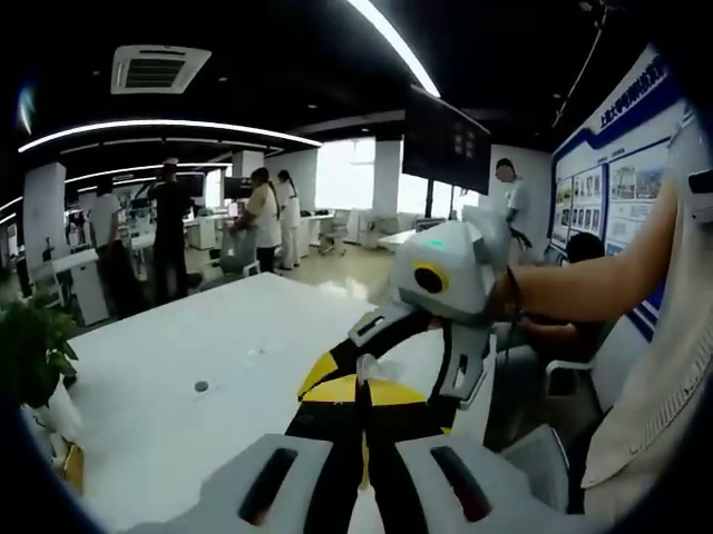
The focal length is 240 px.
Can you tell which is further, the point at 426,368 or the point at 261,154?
the point at 261,154

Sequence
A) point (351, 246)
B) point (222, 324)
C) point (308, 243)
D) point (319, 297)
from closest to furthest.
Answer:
1. point (222, 324)
2. point (319, 297)
3. point (308, 243)
4. point (351, 246)

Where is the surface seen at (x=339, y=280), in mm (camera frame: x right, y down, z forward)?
(-320, 201, 3428)

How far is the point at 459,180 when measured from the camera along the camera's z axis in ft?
2.95

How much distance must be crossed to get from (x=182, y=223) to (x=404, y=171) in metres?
2.60

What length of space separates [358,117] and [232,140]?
3259 mm

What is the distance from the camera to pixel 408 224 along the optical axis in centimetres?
475.1

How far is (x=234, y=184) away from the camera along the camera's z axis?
10.234 feet

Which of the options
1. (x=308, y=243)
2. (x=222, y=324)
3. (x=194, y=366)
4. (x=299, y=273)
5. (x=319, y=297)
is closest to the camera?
(x=194, y=366)

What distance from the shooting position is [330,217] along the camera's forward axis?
16.231 feet

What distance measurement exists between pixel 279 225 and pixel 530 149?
14.829 feet

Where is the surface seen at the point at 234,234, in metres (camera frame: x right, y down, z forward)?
(-1.286, -0.335, 2.133)

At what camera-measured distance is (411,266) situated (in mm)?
167

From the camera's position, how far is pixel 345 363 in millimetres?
183

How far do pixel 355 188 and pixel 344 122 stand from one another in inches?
64.19

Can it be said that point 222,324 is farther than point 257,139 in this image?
No

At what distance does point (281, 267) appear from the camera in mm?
3830

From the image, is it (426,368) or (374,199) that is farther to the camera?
(374,199)

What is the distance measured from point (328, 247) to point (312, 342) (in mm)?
4242

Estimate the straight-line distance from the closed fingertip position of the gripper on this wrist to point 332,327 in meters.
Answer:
0.68

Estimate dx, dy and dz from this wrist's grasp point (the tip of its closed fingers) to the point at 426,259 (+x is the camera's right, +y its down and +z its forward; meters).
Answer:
(0.046, -0.055, 0.030)

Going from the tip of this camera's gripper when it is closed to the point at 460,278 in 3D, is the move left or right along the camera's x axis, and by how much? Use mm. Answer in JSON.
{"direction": "right", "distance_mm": 68}

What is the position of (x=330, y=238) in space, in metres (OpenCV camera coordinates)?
(-0.640, -0.592, 4.840)

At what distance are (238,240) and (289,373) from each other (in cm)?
196.7

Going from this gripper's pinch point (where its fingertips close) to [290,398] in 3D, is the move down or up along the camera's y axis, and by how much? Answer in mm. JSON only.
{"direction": "down", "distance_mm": 247}

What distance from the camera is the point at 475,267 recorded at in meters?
0.14

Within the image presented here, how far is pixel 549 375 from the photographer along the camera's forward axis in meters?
0.68
